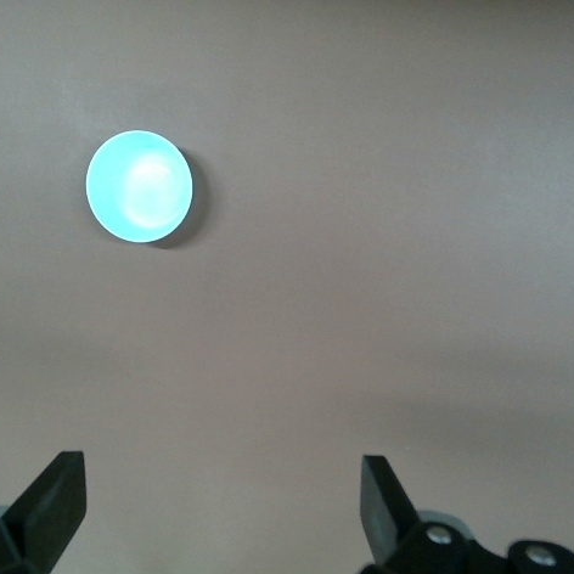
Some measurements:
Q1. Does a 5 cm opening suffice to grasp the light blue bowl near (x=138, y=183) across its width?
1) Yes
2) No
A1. 2

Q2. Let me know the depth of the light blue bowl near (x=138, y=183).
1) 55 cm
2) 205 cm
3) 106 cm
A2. 1

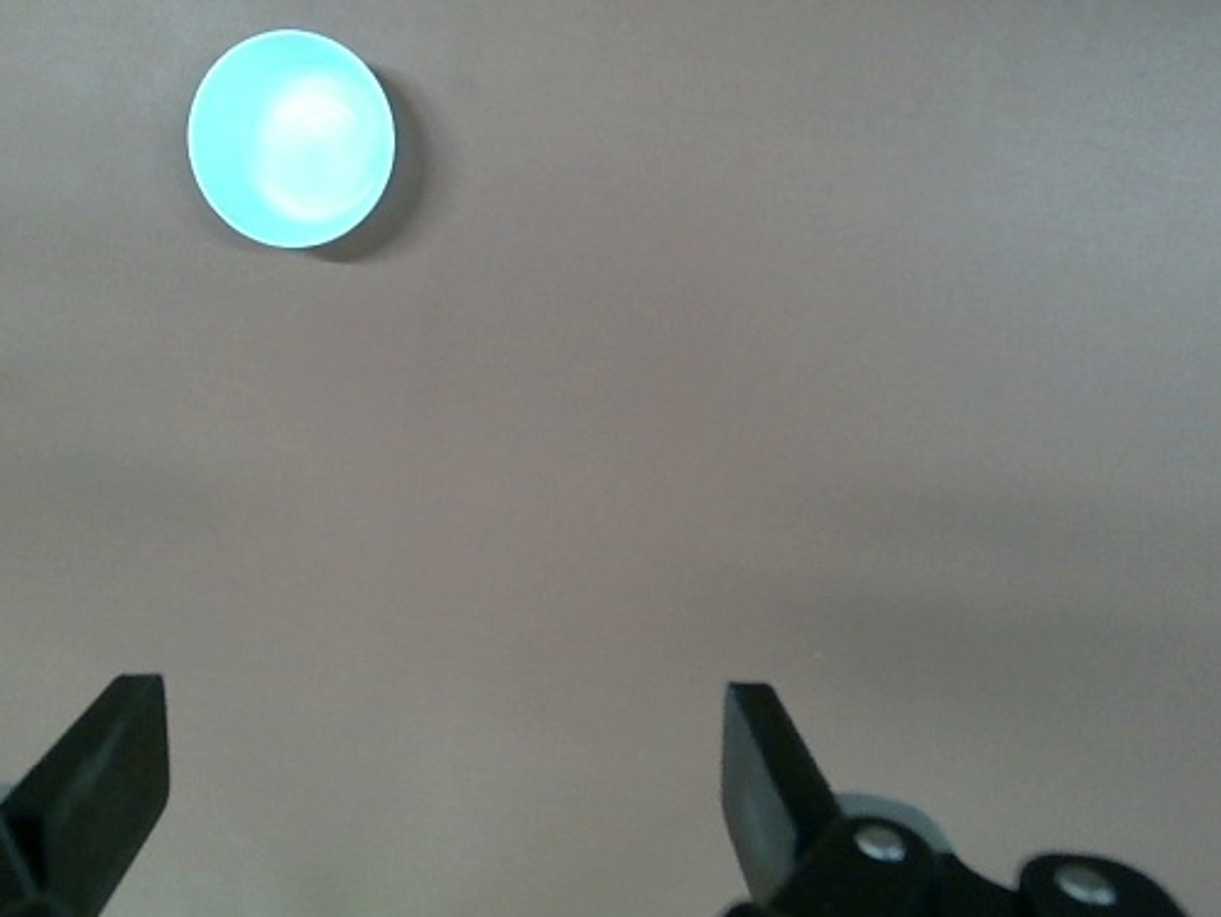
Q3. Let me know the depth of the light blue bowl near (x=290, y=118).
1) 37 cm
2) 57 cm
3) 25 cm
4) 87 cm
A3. 2

